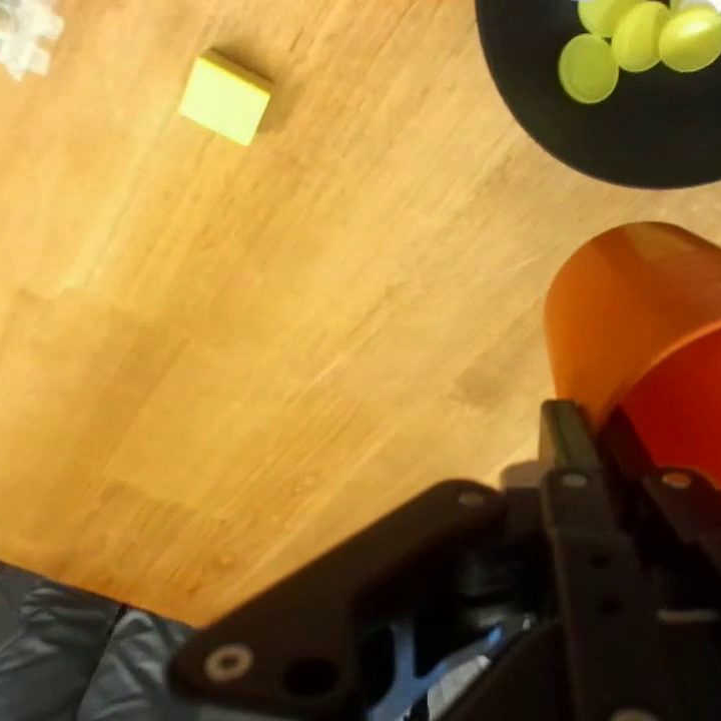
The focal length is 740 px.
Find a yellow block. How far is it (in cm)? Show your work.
Location: (226, 91)
Endpoints: (210, 128), (240, 67)
Apparent size = √((240 − 210)² + (128 − 67)²) = 68 px
Actual size ≈ 3.1 cm
Distance = focal length × actual size / apparent size = 740 × 3.1 / 68 = 33.7 cm
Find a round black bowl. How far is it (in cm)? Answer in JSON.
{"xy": [680, 131], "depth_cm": 33.9}
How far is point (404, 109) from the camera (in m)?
0.369
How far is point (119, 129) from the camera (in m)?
0.373
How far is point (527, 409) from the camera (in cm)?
50.4
